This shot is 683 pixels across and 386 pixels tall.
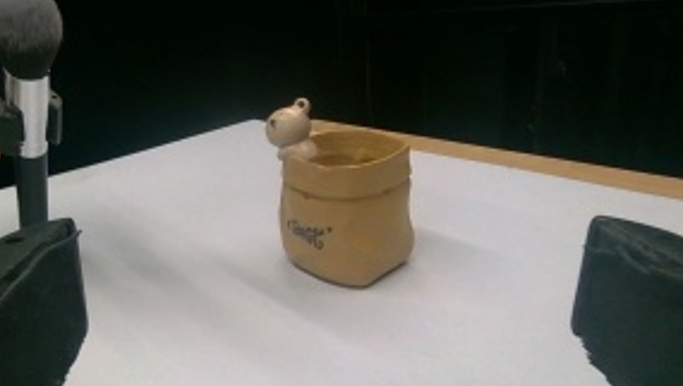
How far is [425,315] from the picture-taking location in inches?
11.19

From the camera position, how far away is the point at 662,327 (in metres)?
0.079

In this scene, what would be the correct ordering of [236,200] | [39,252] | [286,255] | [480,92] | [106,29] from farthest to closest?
1. [480,92]
2. [106,29]
3. [236,200]
4. [286,255]
5. [39,252]

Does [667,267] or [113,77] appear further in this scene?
[113,77]

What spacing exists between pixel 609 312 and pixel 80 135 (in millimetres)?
1210

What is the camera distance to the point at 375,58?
1649mm

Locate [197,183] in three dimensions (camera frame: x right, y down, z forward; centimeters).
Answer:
(-14.4, -1.0, 51.0)

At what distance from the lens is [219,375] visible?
0.245 metres

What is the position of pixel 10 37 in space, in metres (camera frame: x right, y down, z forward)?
(-0.139, -0.066, 0.205)

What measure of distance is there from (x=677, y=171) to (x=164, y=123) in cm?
173.8

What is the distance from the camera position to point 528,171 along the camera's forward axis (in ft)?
1.568

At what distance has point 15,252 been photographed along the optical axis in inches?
2.80

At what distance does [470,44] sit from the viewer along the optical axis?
1623 mm

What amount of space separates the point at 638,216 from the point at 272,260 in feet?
0.824

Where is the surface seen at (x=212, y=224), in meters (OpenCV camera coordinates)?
(-0.106, 0.025, 0.416)

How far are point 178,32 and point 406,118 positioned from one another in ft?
2.611

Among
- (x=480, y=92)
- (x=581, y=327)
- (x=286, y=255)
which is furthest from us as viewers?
(x=480, y=92)

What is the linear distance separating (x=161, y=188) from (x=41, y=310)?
1.480ft

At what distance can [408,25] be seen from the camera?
1.454m

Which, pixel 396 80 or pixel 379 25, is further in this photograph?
pixel 396 80

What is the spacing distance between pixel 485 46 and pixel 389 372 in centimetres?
151.4

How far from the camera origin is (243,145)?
24.78 inches

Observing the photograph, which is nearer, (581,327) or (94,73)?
(581,327)
